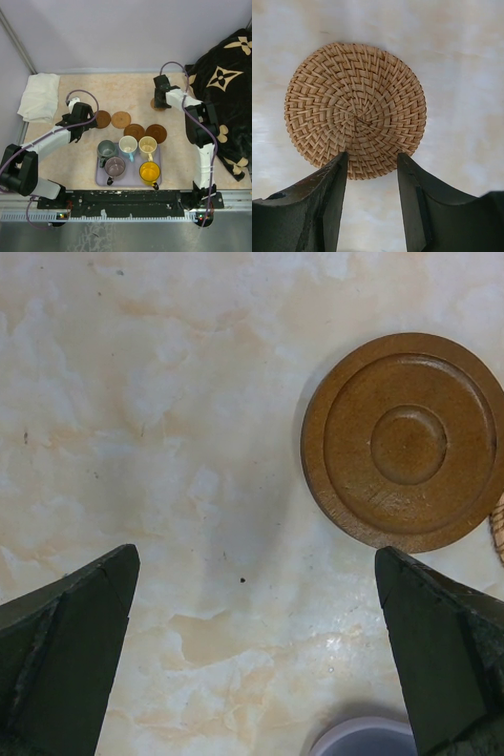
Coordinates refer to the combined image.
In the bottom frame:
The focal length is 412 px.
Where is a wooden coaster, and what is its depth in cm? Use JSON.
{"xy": [407, 441], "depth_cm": 21.0}
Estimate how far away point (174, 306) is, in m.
0.201
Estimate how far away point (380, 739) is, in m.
0.210
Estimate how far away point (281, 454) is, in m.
0.210
